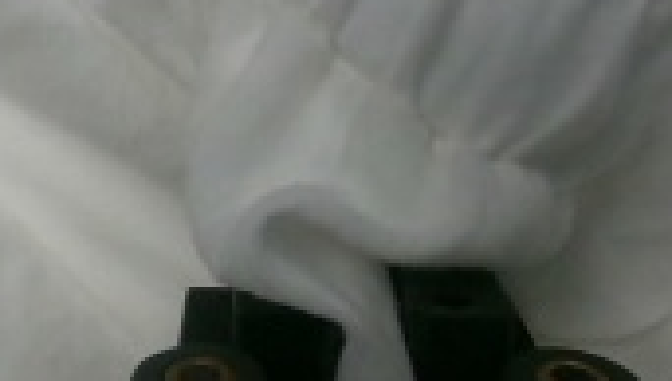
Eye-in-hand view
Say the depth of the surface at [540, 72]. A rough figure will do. 11 cm.
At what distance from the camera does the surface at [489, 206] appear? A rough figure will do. 10 cm.
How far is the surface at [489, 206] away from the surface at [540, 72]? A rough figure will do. 2 cm.
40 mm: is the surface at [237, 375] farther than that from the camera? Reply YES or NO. YES.
